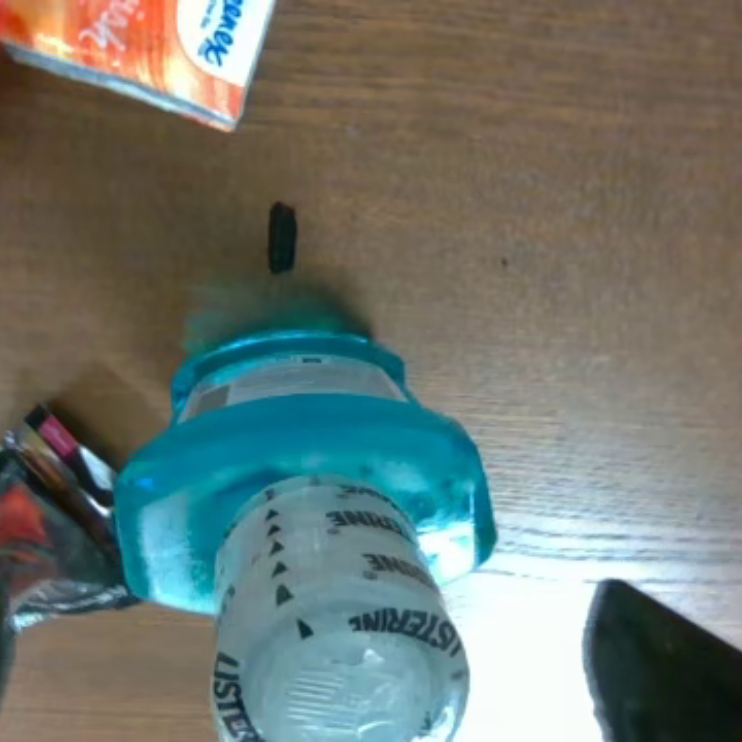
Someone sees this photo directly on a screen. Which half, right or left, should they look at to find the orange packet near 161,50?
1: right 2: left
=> 2: left
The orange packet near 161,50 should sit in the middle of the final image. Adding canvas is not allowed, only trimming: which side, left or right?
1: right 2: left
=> 1: right
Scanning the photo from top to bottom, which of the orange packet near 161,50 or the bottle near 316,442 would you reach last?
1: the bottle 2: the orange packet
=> 1: the bottle
